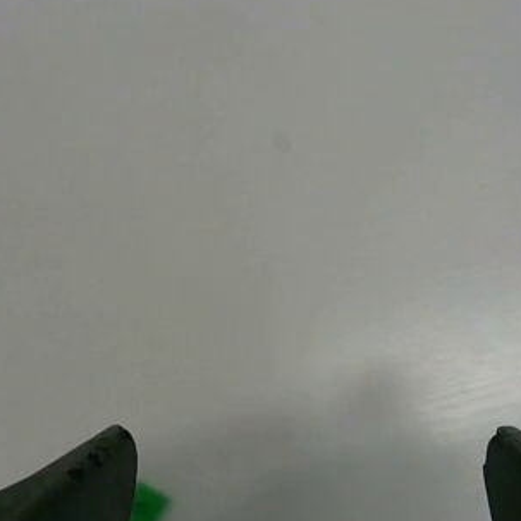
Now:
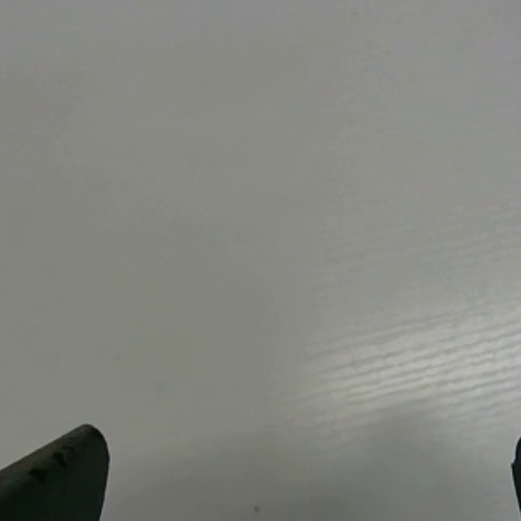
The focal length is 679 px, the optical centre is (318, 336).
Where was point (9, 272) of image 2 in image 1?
hidden
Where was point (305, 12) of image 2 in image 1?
[355, 174]
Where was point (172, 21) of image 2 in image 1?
[222, 187]
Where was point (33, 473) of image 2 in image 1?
on the gripper
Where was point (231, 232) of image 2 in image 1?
[299, 403]
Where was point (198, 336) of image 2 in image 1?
[274, 509]
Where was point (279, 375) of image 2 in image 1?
out of view
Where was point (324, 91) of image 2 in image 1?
[380, 255]
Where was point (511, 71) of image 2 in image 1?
out of view
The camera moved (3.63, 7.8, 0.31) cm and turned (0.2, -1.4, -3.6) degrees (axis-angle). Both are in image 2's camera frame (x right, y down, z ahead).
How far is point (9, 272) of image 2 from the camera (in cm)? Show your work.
Match in image 1: hidden, so can't triangulate
Estimated depth ≈ 31.3 cm
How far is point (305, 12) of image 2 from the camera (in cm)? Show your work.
Match in image 1: (355, 174)
Lens distortion: small
Corrected for the turn = (355, 174) rotated by (-0.2, 1.4, 3.6) degrees = (382, 179)
Shift in y = 179 - 12 = 167 px
Pixels from centre = 179 - 336 = -157 px
Depth = (focal length · move down - pixels from centre · move ahead) / shift = (679 · 7.8 - (-157) · 0.31) / 167 = (5296.2 - (-48.67)) / 167 = 5344.87 / 167 = 32.0 cm
